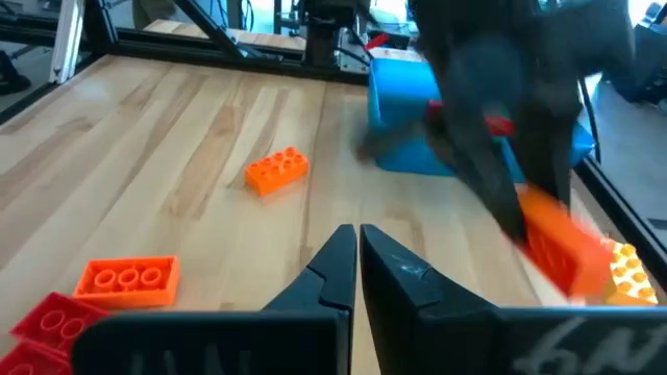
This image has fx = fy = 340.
In the real scene, pixel [530, 290] and pixel [460, 85] are separated by 9 inches, point to point.
The estimated depth of pixel [384, 159] from the camera is 16 inches.
Measured from the camera, pixel [294, 243] is 13 inches away.
The estimated depth of pixel [530, 290] from the camera is 12 inches.
From the viewpoint of this photo, pixel [85, 71] is 20 inches away.
Measured point to point, pixel [548, 15] and pixel [384, 159] are 10 inches apart.
